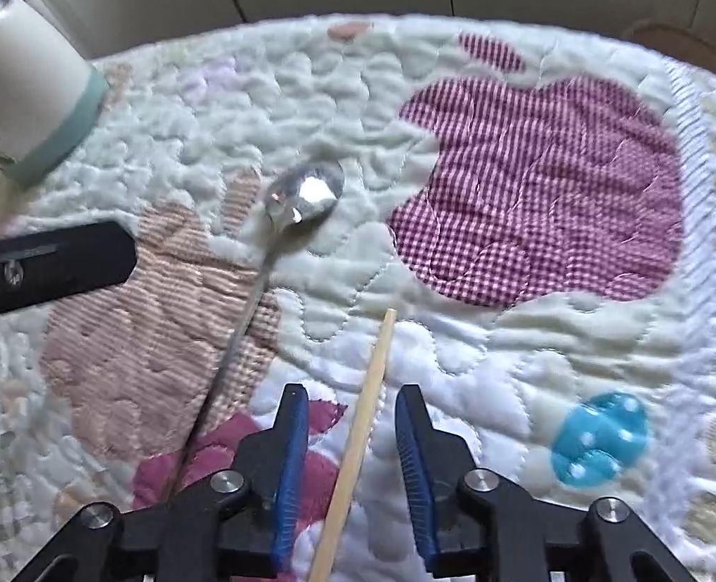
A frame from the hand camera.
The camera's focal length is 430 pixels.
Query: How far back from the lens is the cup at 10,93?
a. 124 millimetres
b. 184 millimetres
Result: b
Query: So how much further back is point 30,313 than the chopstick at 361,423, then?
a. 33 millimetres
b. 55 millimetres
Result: b
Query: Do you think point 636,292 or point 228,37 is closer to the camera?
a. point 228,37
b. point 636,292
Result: b
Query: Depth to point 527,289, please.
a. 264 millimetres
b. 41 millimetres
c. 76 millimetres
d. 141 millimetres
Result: d
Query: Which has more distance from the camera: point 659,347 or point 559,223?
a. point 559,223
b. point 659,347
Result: a
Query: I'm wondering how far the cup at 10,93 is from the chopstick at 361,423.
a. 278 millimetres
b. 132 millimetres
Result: a
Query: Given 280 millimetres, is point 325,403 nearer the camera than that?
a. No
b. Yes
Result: b
